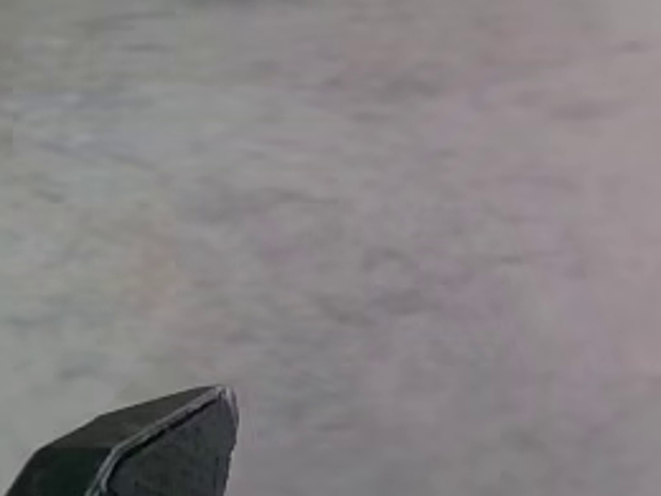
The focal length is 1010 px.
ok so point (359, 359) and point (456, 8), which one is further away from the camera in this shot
Point (456, 8)

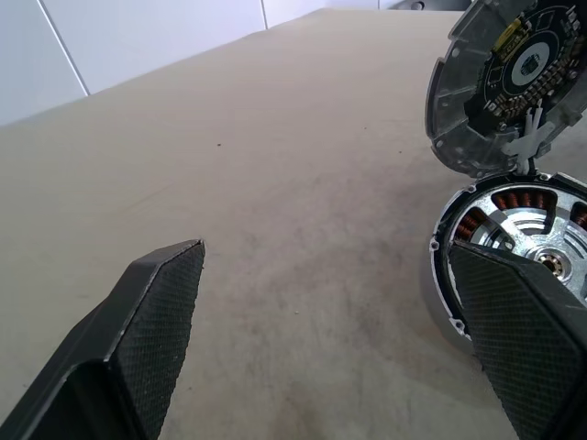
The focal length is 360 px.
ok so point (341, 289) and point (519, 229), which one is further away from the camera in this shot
Point (341, 289)

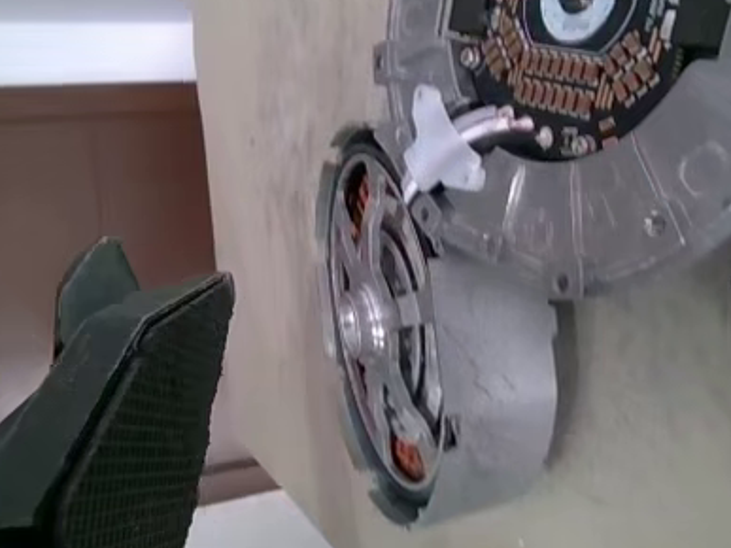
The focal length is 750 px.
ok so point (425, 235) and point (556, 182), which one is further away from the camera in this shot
Point (425, 235)

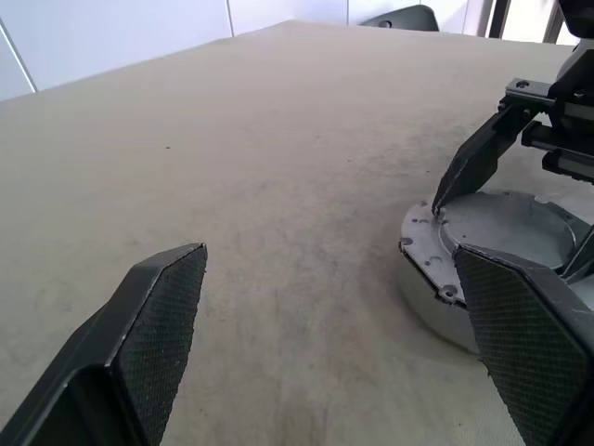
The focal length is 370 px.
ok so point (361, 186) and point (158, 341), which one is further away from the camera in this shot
Point (361, 186)

